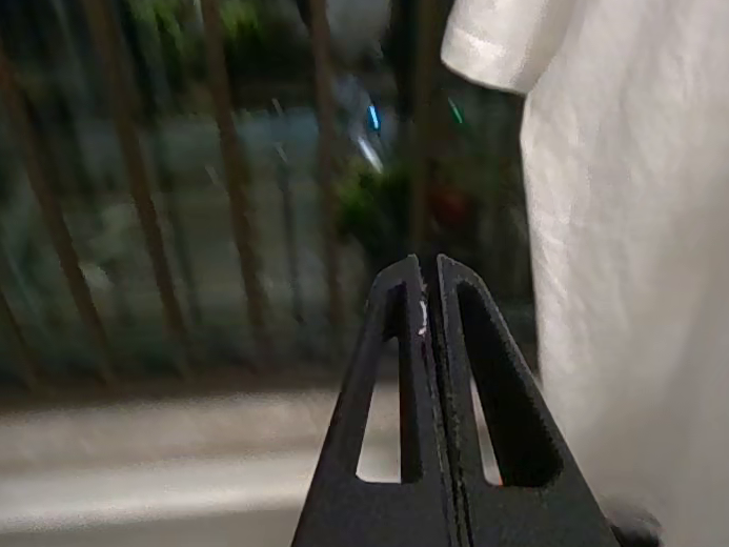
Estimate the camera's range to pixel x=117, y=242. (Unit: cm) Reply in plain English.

Looking through the camera, pixel x=117, y=242 is about 110.3 centimeters away.

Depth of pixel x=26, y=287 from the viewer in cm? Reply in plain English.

The z-distance from the camera to pixel x=26, y=287 is 114.9 centimeters.

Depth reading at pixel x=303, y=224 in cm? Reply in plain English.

Seen from the camera, pixel x=303, y=224 lies at a depth of 111.1 centimeters.

